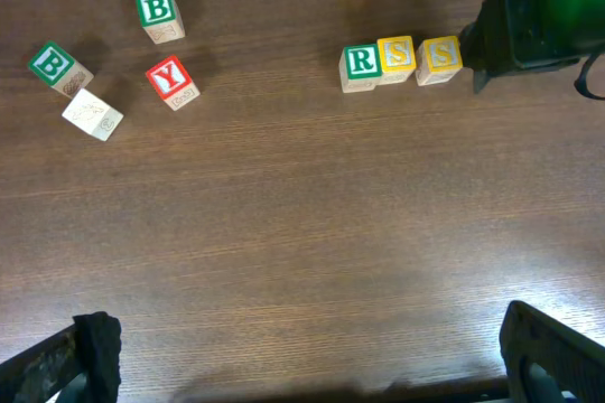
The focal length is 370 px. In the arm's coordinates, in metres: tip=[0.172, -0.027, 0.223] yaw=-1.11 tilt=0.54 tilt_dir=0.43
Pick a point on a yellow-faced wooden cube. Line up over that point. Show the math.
Yellow-faced wooden cube: at (439, 50)
Going straight down, the gripper lands at: (294, 260)
Error right in the image ≈ 0.123 m
Error up in the image ≈ 0.182 m
Image right, in the arm's axes = (cos(yaw), sin(yaw)) = (cos(-1.11), sin(-1.11)) = (0.445, -0.896)
Image up, in the arm's axes = (-sin(yaw), cos(yaw)) = (0.896, 0.445)
Move = error right × image right + error up × image up = 0.123 × (0.445, -0.896) + 0.182 × (0.896, 0.445) = (0.218, -0.029) m
Goal = tip + move = (0.172, -0.027) + (0.218, -0.029) = (0.390, -0.056) m
Length of the move = √(0.218² + (-0.029)²) = 0.220 m
Already lined up (within 0.02 m)? 0.220 ≥ 0.02, so no
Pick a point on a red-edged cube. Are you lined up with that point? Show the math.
Red-edged cube: at (168, 76)
Going straight down, the gripper lands at: (294, 260)
Error right in the image ≈ -0.109 m
Error up in the image ≈ 0.156 m
Image right, in the arm's axes = (cos(yaw), sin(yaw)) = (cos(-1.11), sin(-1.11)) = (0.445, -0.896)
Image up, in the arm's axes = (-sin(yaw), cos(yaw)) = (0.896, 0.445)
Move = error right × image right + error up × image up = -0.109 × (0.445, -0.896) + 0.156 × (0.896, 0.445) = (0.091, 0.167) m
Goal = tip + move = (0.172, -0.027) + (0.091, 0.167) = (0.263, 0.140) m
Length of the move = √(0.091² + 0.167²) = 0.190 m
Lined up (within 0.02 m)? 0.190 ≥ 0.02, so no
